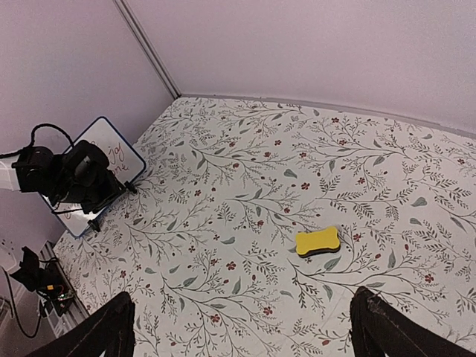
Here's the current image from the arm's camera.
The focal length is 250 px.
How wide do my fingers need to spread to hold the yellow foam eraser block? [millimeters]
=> 33 millimeters
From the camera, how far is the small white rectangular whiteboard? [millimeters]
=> 641 millimeters
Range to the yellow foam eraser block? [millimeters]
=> 371 millimeters
